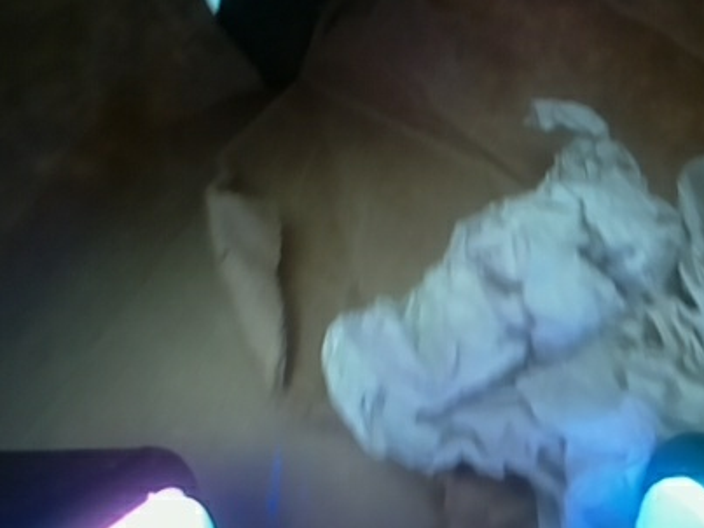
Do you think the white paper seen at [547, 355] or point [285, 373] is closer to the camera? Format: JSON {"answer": "white paper seen at [547, 355]"}
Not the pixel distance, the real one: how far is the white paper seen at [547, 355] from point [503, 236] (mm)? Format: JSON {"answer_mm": 14}
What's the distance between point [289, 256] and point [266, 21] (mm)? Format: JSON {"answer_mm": 41}
